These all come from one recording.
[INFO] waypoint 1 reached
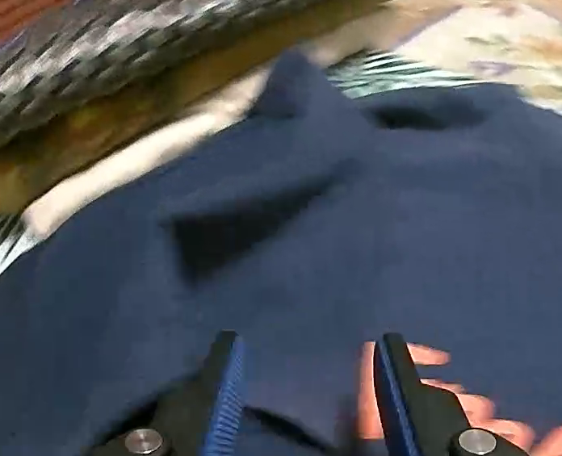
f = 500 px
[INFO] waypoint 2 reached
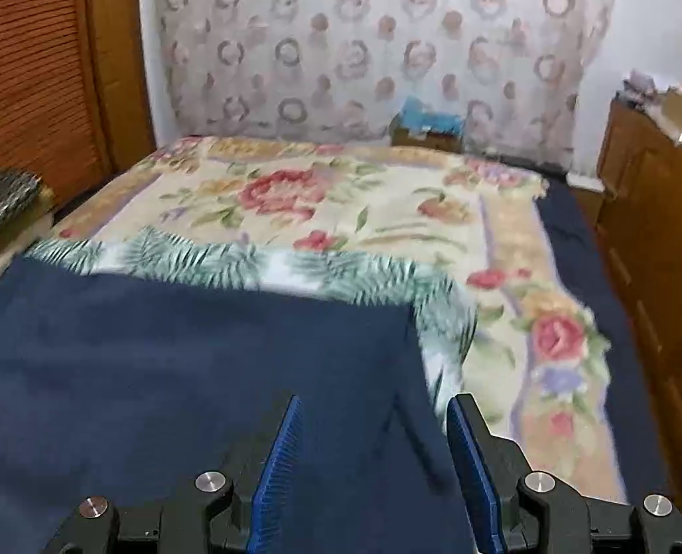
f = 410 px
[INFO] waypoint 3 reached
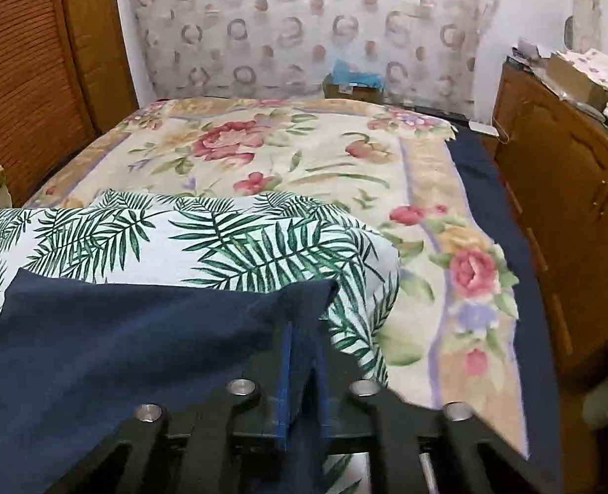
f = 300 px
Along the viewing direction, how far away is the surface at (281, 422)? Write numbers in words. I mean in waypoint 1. One hundred forty millimetres.
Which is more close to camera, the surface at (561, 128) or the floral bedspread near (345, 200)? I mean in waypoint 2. The floral bedspread near (345, 200).
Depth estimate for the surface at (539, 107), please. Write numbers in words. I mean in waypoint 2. One thousand six hundred ninety-three millimetres.
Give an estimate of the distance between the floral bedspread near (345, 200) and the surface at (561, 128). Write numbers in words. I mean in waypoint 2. One thousand three hundred twenty millimetres.
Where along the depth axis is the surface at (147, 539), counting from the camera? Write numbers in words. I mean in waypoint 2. Sixty-four millimetres.
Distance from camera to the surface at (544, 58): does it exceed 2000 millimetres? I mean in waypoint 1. No.
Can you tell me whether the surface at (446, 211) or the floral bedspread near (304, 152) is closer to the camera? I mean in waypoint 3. The surface at (446, 211).
